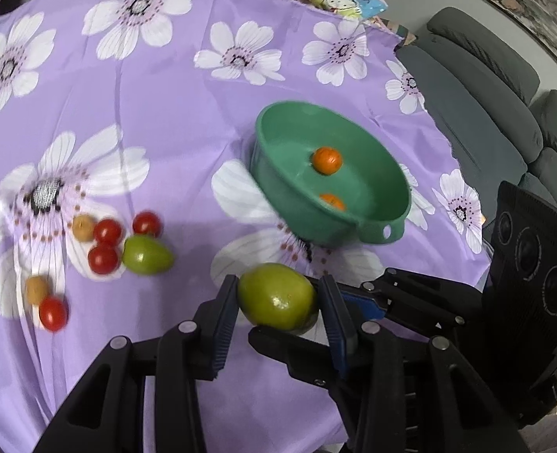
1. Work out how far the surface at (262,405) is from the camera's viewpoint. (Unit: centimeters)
15.1
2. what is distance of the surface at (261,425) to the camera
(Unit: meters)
0.139
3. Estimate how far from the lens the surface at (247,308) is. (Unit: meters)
0.107
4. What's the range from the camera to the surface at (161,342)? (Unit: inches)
2.7
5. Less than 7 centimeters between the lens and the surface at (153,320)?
no
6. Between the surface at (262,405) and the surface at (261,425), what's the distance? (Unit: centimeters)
1.9
